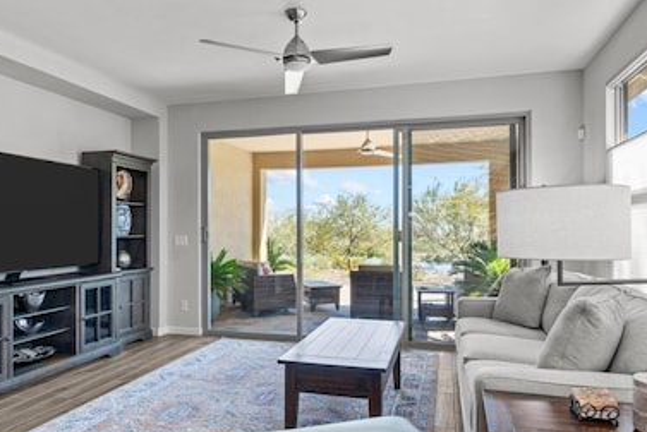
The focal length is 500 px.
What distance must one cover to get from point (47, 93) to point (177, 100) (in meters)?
1.36

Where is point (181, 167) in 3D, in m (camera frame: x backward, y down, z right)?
(-5.66, -0.54, -1.62)

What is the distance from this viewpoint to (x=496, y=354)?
2.69 m

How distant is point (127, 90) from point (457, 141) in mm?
3327

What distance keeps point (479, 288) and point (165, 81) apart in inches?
144

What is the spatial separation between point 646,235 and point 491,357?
5.22ft

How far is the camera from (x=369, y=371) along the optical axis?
8.12ft

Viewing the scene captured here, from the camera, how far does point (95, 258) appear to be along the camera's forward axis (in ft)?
15.3

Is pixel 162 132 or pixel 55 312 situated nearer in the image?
pixel 55 312

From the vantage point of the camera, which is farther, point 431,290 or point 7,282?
point 431,290

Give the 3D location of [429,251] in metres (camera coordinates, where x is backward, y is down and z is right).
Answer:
(-5.04, 0.36, 1.07)

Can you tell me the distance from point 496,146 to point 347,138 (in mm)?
1504

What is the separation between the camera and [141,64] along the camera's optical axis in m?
4.38

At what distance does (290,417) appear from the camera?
261cm

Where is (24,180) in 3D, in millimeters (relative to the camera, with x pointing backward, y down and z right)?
(-3971, -274, -2385)

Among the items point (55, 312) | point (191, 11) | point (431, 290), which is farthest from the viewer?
point (431, 290)

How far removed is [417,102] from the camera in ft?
16.6

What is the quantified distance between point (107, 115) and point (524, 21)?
4.10 meters

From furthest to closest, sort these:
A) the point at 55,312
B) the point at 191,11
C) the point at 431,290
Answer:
the point at 431,290 > the point at 55,312 > the point at 191,11

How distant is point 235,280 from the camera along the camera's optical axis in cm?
566

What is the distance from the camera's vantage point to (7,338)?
11.2 ft

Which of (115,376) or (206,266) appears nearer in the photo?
(115,376)

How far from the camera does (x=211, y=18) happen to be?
136 inches
